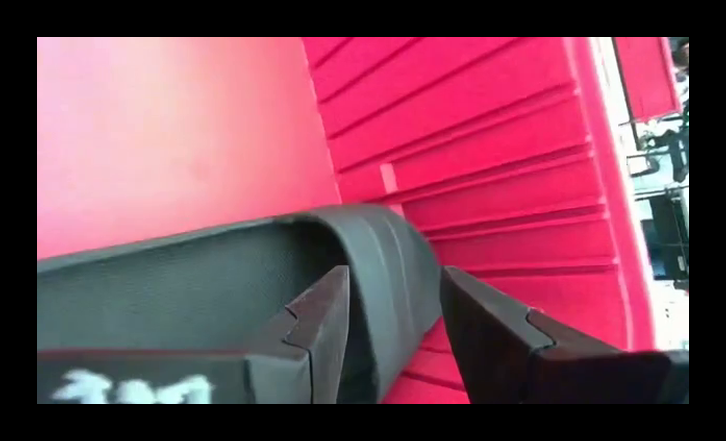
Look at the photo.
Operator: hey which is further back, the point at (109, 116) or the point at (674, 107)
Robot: point at (674, 107)
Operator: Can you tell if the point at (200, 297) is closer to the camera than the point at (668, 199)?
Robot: Yep
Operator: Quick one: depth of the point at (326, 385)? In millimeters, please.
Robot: 71
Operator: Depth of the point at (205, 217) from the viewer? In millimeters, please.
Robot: 178
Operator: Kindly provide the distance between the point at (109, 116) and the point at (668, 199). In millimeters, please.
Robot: 2497
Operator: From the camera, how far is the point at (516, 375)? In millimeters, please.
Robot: 63
